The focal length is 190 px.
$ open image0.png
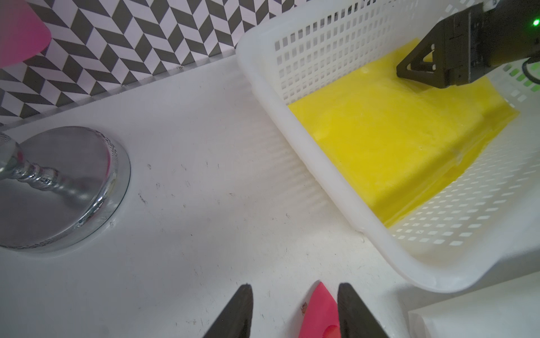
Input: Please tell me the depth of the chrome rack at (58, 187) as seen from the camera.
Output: The distance between the lens and the chrome rack at (58, 187) is 0.227m.
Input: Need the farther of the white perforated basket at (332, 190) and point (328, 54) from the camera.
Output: Looking at the white perforated basket at (332, 190) and point (328, 54), the one further back is point (328, 54).
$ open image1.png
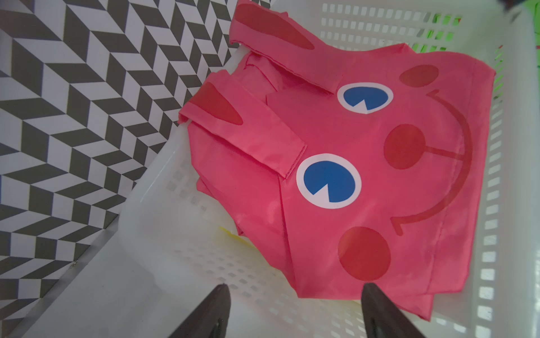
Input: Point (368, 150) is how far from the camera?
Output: The distance between the lens and point (368, 150) is 0.160m.
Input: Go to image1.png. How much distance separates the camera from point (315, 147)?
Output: Measured from the camera, point (315, 147) is 0.167m away.
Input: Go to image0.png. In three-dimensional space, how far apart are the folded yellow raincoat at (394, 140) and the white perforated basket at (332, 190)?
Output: Measured point to point, the folded yellow raincoat at (394, 140) and the white perforated basket at (332, 190) are 0.179m apart.
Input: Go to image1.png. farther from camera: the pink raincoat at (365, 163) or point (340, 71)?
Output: Between the pink raincoat at (365, 163) and point (340, 71), the more distant from the lens is point (340, 71).
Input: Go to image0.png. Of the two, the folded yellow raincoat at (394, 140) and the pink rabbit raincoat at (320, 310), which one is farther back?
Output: Of the folded yellow raincoat at (394, 140) and the pink rabbit raincoat at (320, 310), the one with the larger depth is the folded yellow raincoat.
